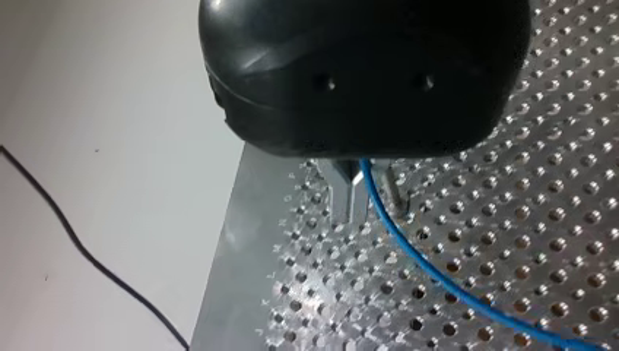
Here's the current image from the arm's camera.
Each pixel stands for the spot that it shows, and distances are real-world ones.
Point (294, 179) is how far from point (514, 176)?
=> Best guess: 6.2 inches.
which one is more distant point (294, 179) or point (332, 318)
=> point (294, 179)
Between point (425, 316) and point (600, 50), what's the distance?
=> Looks like 9.0 inches.
